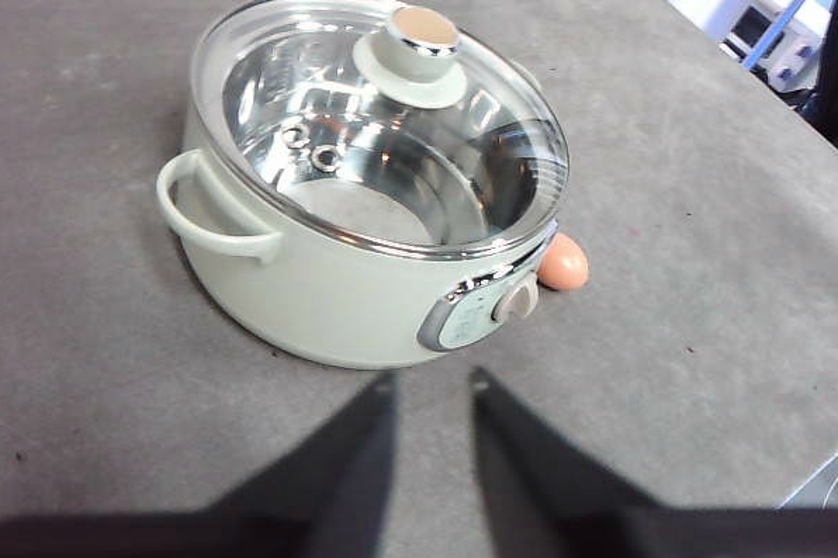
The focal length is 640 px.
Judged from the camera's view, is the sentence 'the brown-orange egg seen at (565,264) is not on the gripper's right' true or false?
false
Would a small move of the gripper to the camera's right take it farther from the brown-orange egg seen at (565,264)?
no
